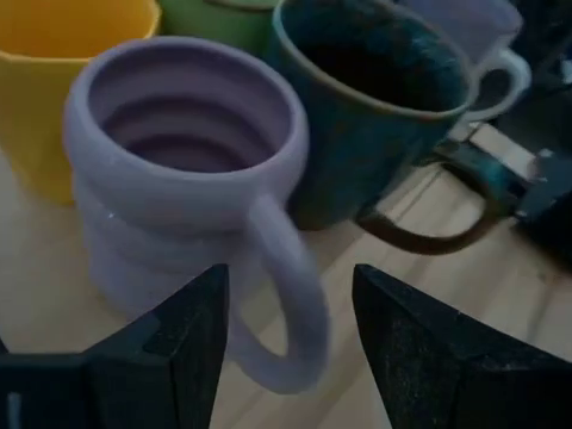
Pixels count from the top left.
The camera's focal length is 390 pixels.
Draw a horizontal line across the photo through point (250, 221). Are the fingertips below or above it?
below
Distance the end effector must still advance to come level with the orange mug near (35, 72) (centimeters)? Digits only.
5.2
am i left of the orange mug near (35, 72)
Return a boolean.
false
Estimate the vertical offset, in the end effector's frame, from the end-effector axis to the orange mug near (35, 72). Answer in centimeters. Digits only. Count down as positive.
-5.8
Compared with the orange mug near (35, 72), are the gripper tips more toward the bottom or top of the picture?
bottom
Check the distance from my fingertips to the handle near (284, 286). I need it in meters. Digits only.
0.006
